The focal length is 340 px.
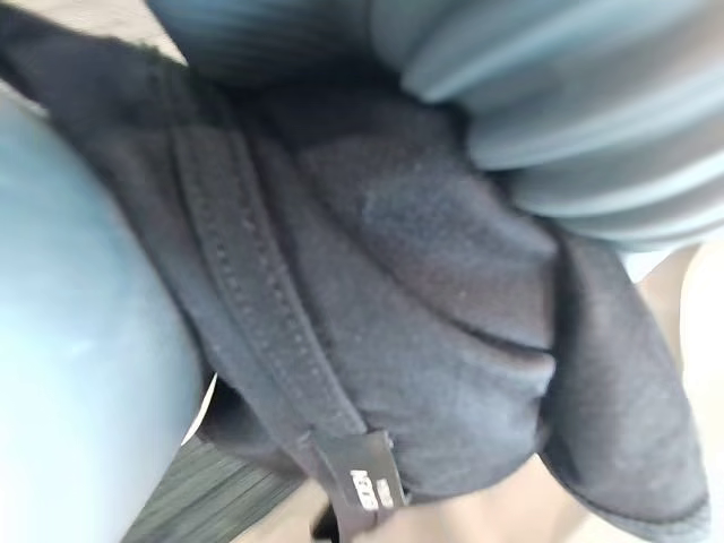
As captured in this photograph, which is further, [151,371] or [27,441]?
[151,371]

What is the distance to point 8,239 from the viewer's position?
73mm

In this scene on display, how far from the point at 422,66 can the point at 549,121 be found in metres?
0.03

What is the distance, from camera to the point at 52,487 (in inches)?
2.91

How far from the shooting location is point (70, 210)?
83mm

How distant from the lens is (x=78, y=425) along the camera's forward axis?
0.07 metres

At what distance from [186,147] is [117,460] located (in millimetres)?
78

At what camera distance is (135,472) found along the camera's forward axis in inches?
3.74

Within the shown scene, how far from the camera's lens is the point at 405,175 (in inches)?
3.04

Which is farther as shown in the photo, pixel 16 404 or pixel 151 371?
pixel 151 371

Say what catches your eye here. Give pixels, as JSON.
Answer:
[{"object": "black cloth", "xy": [430, 341]}]

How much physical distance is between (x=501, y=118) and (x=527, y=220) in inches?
0.96

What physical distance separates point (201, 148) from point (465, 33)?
62mm

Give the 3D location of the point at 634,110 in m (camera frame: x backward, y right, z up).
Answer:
(-0.061, 0.046, 0.030)

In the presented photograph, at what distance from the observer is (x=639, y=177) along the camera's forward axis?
6.9cm

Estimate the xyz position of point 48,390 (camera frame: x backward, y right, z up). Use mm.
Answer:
(-70, -66, -22)

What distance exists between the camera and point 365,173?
0.256ft
